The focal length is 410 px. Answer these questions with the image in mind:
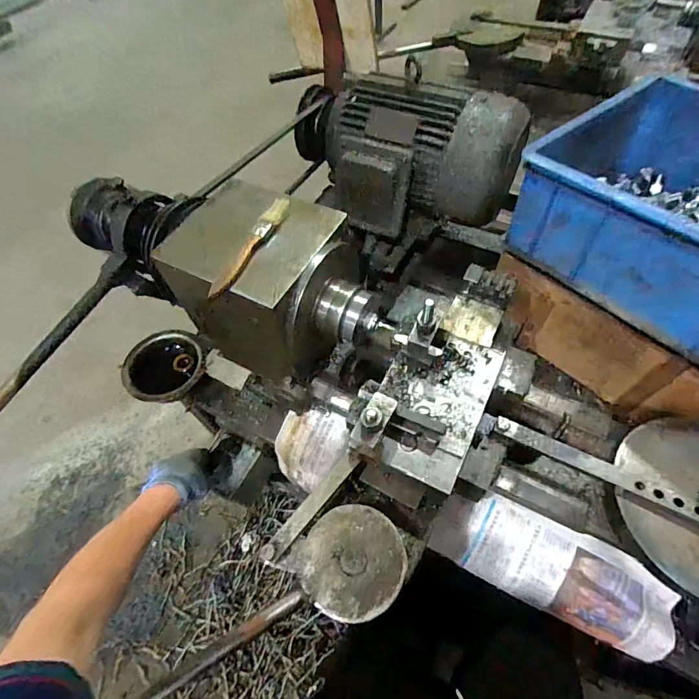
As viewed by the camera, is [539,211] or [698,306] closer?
[698,306]

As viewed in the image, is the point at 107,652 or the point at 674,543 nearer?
the point at 674,543

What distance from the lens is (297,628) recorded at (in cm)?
104.2

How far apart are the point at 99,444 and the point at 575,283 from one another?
157.3 centimetres

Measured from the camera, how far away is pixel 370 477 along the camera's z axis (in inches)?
17.59

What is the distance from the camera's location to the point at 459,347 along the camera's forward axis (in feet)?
1.557

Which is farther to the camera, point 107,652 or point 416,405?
point 107,652

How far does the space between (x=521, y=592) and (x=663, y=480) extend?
0.716 ft

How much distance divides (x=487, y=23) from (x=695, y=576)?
1.288m

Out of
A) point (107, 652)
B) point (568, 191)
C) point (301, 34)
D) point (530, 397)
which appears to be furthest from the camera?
point (107, 652)

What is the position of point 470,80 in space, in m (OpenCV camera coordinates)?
(0.353, -0.782, 1.179)

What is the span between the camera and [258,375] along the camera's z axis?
26.52 inches

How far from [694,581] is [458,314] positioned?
0.365 meters

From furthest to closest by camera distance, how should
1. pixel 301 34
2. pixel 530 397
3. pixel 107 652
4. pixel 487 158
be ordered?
pixel 107 652
pixel 301 34
pixel 487 158
pixel 530 397

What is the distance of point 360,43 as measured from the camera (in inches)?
31.08

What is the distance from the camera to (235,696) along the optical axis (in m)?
1.023

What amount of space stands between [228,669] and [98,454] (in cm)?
85.0

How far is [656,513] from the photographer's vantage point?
0.419 metres

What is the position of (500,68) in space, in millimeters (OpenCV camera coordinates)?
(417, -774, 1118)

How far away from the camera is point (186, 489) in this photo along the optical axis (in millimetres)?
557

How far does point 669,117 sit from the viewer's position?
1.875ft

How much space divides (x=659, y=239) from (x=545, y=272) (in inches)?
5.97

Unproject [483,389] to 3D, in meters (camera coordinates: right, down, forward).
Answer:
(0.147, 0.045, 0.447)
